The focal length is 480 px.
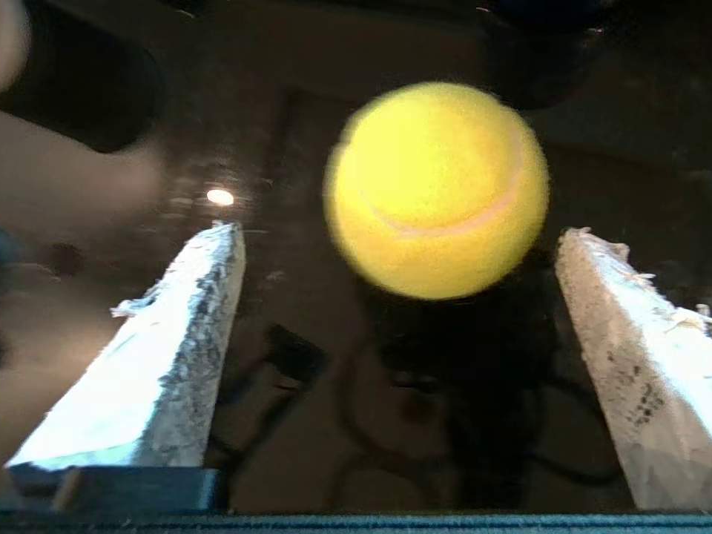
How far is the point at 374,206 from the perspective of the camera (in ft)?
0.460

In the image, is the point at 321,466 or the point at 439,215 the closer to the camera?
the point at 439,215

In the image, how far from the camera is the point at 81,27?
0.238 metres

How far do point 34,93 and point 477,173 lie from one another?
0.760 ft

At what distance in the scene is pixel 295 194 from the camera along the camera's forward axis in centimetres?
20.9

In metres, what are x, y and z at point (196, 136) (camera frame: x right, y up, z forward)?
(-0.074, 0.060, 0.221)

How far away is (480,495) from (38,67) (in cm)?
28.2

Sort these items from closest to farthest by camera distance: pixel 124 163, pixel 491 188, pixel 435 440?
pixel 491 188 < pixel 435 440 < pixel 124 163

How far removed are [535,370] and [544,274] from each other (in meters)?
0.037

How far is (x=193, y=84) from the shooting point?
0.223 metres

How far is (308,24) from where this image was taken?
0.213m

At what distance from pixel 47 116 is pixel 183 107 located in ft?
0.255

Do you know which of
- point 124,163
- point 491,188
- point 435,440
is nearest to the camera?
point 491,188

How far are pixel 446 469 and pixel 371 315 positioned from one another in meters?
0.067

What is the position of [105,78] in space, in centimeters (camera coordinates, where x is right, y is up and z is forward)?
(-12.3, 9.3, 23.5)

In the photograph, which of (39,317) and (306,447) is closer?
(306,447)

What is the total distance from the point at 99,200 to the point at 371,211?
159mm

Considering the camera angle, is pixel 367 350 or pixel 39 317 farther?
pixel 39 317

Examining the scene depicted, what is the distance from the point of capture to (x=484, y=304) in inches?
7.39

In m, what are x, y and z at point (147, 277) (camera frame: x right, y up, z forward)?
(-0.098, -0.005, 0.224)

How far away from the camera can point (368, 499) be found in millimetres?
192

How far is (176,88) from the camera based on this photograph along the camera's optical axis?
0.739ft

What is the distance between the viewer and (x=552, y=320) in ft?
0.599
